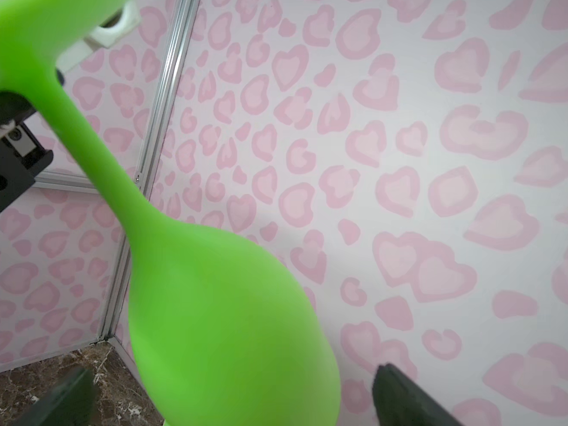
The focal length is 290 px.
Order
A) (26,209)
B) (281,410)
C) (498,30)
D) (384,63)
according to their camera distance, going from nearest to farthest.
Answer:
(281,410), (498,30), (384,63), (26,209)

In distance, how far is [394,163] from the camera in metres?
0.449

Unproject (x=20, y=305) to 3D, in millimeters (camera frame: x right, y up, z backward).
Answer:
(-589, -193, -546)

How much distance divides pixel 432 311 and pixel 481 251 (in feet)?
0.294

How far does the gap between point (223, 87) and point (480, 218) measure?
48.8 centimetres

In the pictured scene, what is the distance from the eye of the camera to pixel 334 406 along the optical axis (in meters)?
0.126

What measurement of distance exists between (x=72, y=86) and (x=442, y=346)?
73.5 cm

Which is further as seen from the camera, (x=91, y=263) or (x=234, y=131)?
(x=91, y=263)

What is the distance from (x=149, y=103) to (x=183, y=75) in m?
0.102

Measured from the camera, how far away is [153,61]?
24.63 inches

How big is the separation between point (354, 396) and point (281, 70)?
518 mm

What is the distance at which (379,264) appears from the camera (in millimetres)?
447

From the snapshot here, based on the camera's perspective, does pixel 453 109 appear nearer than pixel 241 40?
Yes

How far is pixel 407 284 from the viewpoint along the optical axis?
0.429 m

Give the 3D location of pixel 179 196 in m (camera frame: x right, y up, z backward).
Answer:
(-0.248, 0.037, -0.646)

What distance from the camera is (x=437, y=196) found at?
1.388 ft

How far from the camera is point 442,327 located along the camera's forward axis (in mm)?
408

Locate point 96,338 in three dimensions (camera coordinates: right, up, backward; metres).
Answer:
(-0.521, -0.327, -0.714)

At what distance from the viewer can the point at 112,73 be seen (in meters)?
0.561

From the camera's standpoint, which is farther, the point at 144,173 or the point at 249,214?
the point at 144,173

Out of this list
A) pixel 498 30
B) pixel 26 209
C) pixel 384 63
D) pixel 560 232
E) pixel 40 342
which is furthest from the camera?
pixel 40 342

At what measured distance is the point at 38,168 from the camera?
0.430ft

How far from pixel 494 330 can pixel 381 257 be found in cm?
13.9
